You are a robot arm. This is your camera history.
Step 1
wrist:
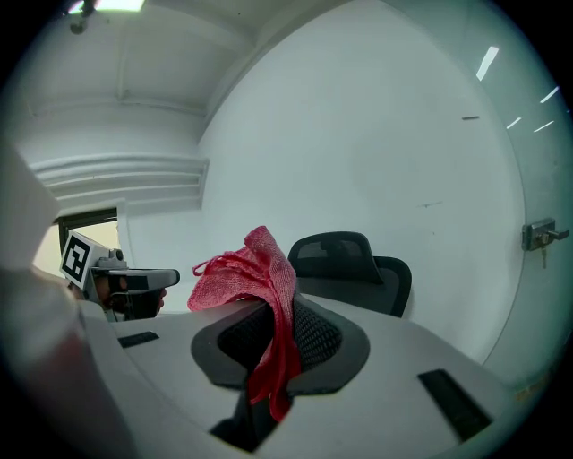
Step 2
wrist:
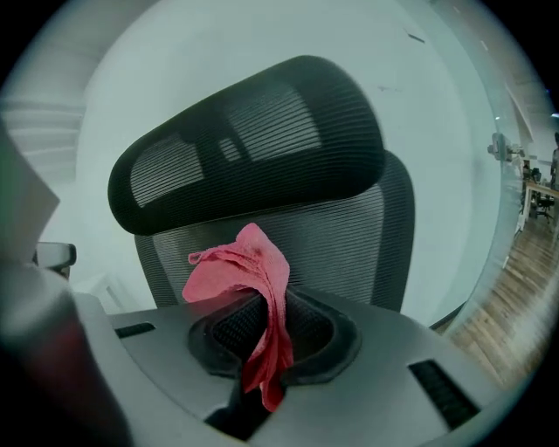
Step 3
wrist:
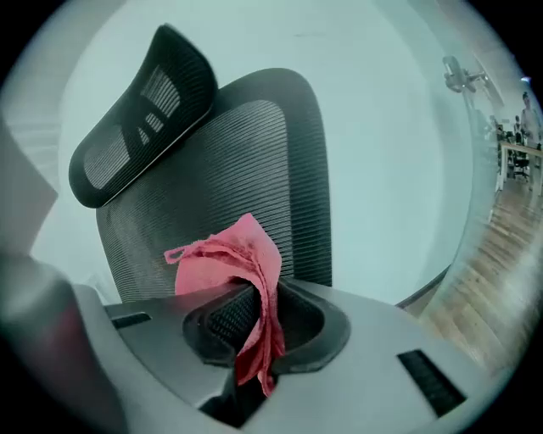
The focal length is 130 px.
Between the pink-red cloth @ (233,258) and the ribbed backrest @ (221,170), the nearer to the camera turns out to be the pink-red cloth.
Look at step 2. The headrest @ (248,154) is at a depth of 124 mm.
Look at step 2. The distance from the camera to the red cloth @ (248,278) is 99 mm.
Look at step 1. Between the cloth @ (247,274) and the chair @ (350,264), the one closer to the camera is the cloth.
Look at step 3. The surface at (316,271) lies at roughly 127 mm from the camera.
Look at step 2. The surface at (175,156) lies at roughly 140 mm from the camera.
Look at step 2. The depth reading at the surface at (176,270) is 215 mm.
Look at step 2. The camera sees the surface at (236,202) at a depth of 157 mm.
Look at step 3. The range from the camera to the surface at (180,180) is 148 mm.
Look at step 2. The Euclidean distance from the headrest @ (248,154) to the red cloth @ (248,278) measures 118 mm.
